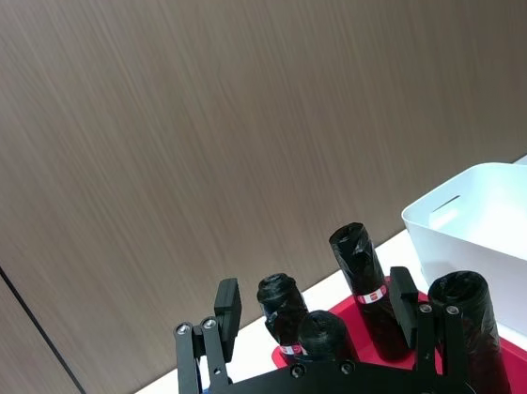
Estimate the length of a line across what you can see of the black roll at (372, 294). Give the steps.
Actual size ≈ 16.2 cm
Endpoints: (343, 226), (399, 358)
Size in pixels = √((399 - 343)² + (358 - 226)²) = 143 px
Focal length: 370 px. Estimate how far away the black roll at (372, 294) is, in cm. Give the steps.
Distance from the camera = focal length × actual size / size in pixels = 370 × 16.2 / 143 = 41.9 cm
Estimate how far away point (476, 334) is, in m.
0.265
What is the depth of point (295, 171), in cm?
58.0
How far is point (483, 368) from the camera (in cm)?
27.4
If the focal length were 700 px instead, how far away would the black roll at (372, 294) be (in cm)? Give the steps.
Distance from the camera = focal length × actual size / size in pixels = 700 × 16.2 / 143 = 79.3 cm
